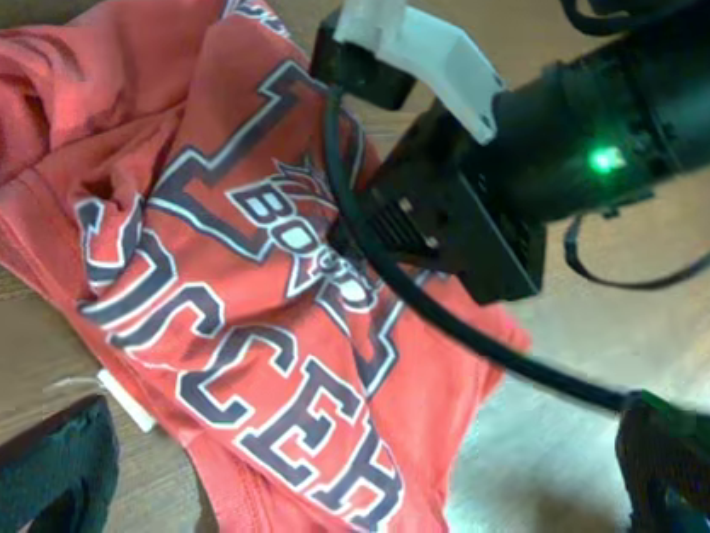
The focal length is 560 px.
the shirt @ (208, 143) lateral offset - 7.0 cm left
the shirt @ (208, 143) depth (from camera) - 23.8 cm
